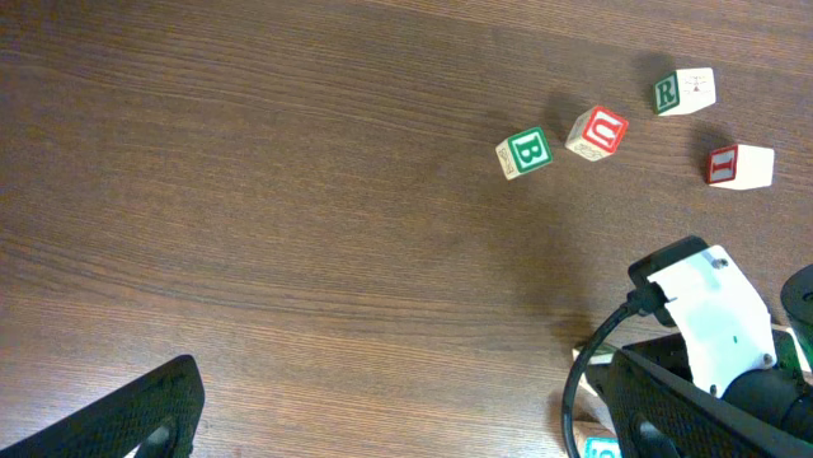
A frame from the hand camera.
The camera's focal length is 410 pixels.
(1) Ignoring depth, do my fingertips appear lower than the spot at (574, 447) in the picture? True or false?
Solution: false
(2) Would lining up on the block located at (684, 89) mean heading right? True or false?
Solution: true
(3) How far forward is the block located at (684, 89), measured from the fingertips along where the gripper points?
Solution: approximately 0.275 m
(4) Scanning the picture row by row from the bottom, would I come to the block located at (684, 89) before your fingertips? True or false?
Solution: false
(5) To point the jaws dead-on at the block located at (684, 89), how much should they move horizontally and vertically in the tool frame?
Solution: 0.223 m right; 0.029 m up
